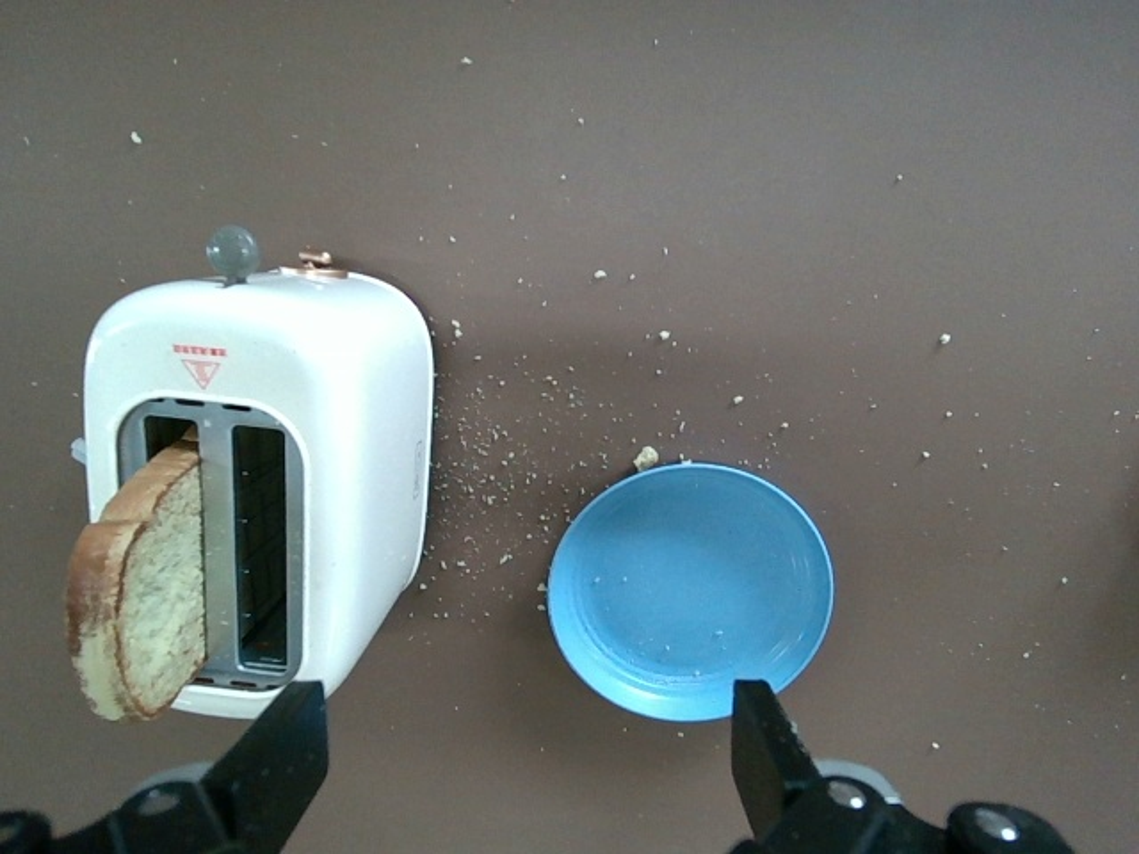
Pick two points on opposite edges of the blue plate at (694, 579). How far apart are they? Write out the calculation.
Actual span ≈ 19.5 cm
Opposite edges: (564, 654), (815, 528)
Span in pixels = sqrt((815 - 564)^2 + (654 - 528)^2) = 281 px
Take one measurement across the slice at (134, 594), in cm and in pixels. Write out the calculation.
Actual span ≈ 10.0 cm
Opposite edges: (132, 477), (138, 717)
Span in pixels = sqrt((138 - 132)^2 + (717 - 477)^2) = 240 px
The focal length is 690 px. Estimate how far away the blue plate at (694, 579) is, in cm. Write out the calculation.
Distance = focal length * actual span / span in pixels = 690 * 19.5 / 281 = 47.9 cm
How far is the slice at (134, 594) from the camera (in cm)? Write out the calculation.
Distance = focal length * actual span / span in pixels = 690 * 10.0 / 240 = 28.8 cm
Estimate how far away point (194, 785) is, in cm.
10.9
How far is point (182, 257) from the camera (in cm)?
44.8
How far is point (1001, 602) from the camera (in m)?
0.49
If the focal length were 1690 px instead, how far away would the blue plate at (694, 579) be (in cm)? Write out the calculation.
Distance = focal length * actual span / span in pixels = 1690 * 19.5 / 281 = 117.3 cm
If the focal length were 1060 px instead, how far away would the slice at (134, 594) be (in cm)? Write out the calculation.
Distance = focal length * actual span / span in pixels = 1060 * 10.0 / 240 = 44.2 cm
